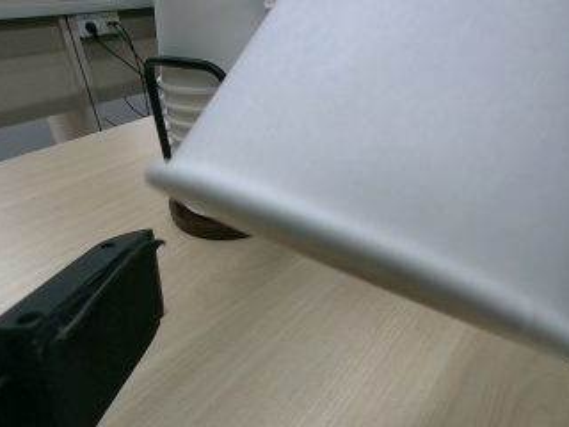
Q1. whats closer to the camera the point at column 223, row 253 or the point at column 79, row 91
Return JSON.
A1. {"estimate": "point at column 223, row 253"}

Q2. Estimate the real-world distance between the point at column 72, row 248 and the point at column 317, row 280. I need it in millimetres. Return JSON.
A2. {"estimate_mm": 185}

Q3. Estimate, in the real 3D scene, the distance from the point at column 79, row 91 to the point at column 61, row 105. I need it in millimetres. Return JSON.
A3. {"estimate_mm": 77}

